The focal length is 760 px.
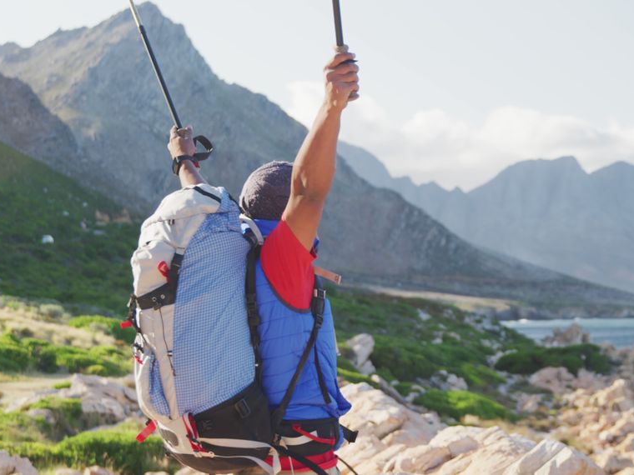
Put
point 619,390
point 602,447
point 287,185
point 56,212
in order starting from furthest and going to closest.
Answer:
point 56,212 → point 619,390 → point 602,447 → point 287,185

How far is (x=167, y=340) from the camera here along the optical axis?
367 cm

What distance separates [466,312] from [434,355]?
30.1 m

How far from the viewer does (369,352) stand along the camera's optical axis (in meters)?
22.6

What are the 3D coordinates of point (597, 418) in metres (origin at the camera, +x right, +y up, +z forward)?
(6.75, -4.36, 18.07)

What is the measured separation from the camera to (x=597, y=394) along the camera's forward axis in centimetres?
2027

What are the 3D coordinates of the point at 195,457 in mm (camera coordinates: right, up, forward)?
(-615, -1120, 3894)

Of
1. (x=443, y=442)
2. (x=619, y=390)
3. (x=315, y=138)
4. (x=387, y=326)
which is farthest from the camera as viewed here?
(x=387, y=326)

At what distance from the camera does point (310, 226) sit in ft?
11.3

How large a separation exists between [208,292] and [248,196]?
732 mm

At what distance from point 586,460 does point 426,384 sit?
16.6 meters

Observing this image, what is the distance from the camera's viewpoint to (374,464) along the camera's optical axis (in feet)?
27.3

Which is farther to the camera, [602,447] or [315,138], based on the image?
[602,447]

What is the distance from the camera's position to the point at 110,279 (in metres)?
38.1

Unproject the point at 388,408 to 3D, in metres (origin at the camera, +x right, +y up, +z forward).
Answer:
(0.96, -2.31, 10.24)

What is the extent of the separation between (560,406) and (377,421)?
1428 cm

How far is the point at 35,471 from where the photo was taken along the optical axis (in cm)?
768

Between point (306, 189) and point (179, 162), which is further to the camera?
point (179, 162)

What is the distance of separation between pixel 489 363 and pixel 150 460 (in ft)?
83.1

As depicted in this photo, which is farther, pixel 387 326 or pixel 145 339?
pixel 387 326

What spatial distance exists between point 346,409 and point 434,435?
6122 millimetres

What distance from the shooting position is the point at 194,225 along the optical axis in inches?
147

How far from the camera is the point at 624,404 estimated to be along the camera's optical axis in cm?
1833
